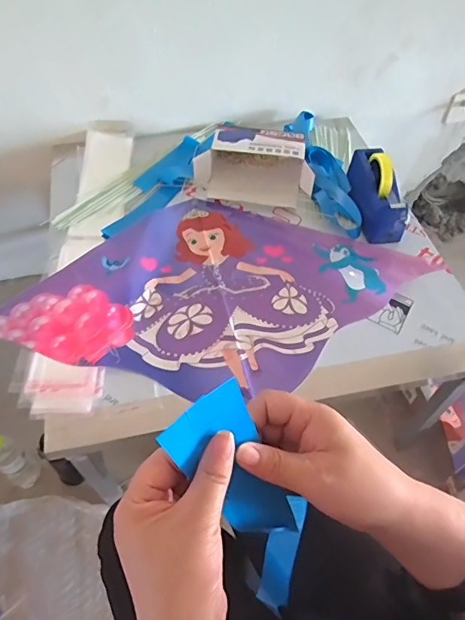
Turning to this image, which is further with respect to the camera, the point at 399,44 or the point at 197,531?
the point at 399,44

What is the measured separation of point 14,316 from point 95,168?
40.3 centimetres

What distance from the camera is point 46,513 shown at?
1.002m

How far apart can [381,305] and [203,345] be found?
343 millimetres

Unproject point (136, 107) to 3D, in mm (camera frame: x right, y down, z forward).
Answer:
(-240, -505, 1137)

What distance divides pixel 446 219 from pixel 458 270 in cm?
19.8

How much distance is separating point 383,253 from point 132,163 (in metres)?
0.599

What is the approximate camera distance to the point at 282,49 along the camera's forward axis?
112.5 centimetres

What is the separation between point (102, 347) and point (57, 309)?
0.375 feet

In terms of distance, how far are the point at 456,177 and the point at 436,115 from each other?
280 mm

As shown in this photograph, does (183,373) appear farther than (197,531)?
Yes

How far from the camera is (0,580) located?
93.6cm

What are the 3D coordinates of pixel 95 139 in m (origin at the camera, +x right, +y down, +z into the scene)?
(-0.321, -0.398, 1.063)

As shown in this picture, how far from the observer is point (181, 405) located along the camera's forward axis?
73.5cm

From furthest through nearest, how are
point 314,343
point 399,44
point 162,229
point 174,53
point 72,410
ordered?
point 399,44
point 174,53
point 162,229
point 314,343
point 72,410

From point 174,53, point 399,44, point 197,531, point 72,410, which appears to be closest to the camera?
point 197,531

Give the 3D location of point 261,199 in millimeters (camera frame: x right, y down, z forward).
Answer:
(65, -248, 1022)

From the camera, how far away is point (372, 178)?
93.0cm

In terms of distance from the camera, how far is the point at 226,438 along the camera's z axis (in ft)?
0.951

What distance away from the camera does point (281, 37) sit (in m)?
1.106

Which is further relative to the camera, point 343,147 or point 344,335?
point 343,147

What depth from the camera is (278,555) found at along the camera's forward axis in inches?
22.81

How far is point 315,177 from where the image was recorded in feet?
3.289
